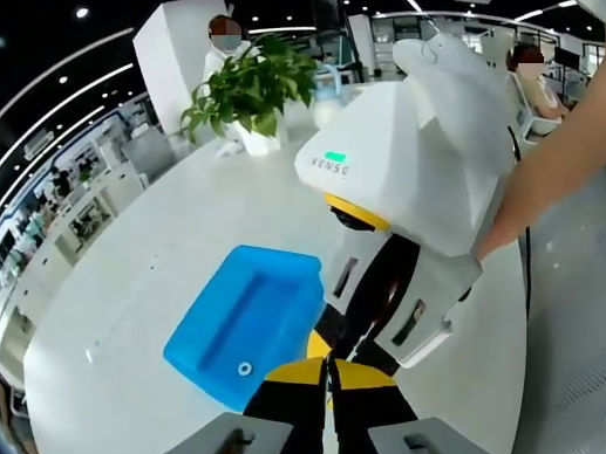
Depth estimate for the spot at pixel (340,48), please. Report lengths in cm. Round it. around 149 centimetres
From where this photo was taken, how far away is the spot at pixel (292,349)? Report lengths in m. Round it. around 0.22 metres
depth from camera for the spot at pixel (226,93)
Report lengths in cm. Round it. around 54 centimetres
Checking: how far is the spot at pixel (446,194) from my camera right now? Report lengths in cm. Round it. around 6 centimetres
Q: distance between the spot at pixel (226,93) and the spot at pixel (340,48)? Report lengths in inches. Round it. around 57 inches
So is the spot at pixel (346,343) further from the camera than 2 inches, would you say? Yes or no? yes
